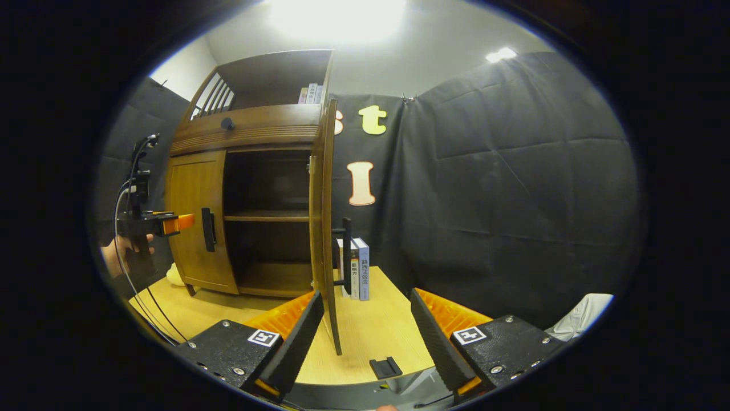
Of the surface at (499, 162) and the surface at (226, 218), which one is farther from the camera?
the surface at (499, 162)
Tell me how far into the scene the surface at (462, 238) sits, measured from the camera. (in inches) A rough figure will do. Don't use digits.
twenty-five inches
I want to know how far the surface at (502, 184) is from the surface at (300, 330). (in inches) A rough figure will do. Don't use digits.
twenty-seven inches
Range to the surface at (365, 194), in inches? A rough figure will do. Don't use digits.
forty-seven inches
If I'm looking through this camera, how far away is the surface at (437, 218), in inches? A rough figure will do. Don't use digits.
thirty-one inches
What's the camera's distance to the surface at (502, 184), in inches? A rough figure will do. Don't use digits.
twenty inches
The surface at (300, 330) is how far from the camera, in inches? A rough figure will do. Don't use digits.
three inches
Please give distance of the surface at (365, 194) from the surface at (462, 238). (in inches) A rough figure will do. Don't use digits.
twenty-eight inches
